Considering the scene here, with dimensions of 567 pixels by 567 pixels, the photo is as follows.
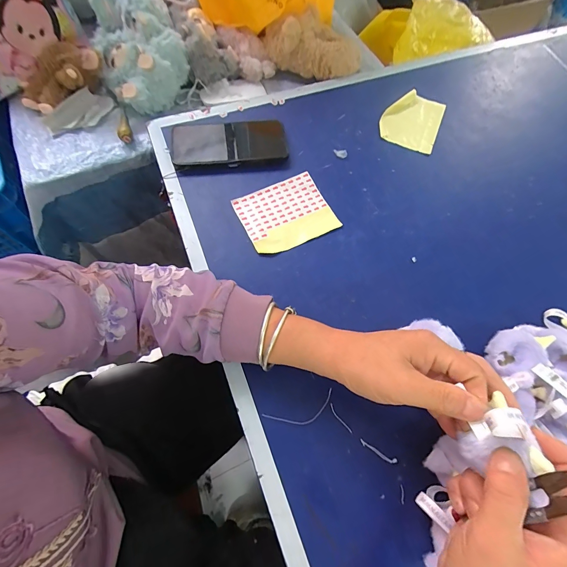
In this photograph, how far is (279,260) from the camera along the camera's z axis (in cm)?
39.2

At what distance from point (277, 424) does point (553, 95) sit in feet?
2.348

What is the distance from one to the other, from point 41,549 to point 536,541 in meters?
0.324

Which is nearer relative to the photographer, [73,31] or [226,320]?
[226,320]

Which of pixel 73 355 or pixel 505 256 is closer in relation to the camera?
pixel 73 355

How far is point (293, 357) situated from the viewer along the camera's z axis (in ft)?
0.928

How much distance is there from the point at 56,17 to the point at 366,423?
0.697m

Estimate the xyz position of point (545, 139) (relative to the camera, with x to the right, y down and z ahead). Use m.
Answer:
(0.424, -0.233, 0.498)

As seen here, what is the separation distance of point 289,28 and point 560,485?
649 mm

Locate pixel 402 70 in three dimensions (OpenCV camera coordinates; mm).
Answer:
(205, -367, 529)

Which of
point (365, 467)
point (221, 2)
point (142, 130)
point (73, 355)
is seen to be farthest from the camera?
point (221, 2)

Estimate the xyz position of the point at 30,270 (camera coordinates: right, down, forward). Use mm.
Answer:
(-204, -10, 248)

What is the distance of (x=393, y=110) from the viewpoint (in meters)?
0.500

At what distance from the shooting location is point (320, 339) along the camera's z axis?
0.271 m

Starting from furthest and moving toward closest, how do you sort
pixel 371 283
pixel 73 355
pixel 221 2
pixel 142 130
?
pixel 221 2
pixel 142 130
pixel 371 283
pixel 73 355

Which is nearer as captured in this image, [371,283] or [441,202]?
[371,283]

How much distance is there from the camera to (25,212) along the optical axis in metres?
0.484

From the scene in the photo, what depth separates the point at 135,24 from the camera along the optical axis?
464mm

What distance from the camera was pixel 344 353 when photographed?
0.257 meters

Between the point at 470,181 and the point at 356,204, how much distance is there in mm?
183

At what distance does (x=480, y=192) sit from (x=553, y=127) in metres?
0.210

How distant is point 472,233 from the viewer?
1.385 ft

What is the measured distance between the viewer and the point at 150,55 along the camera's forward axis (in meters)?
0.453
